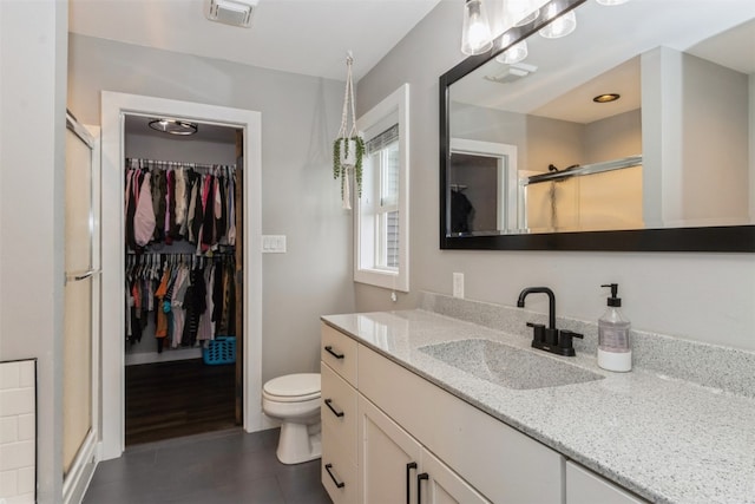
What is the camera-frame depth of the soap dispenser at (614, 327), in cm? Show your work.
Edge pixels: (614, 283), (614, 372)
Real size across the view ≈ 24.6 cm
Size in the image = 372 − 283 = 89 px
Focal length ≈ 400 px
Distance = focal length × real size / size in the image = 400 × 24.6 / 89 = 110.6 cm
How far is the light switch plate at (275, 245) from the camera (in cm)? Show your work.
Edge pixels: (261, 244), (286, 244)
Real size across the view ≈ 17.0 cm
Size in the image = 286 − 261 = 25 px
Distance = focal length × real size / size in the image = 400 × 17.0 / 25 = 272.0 cm
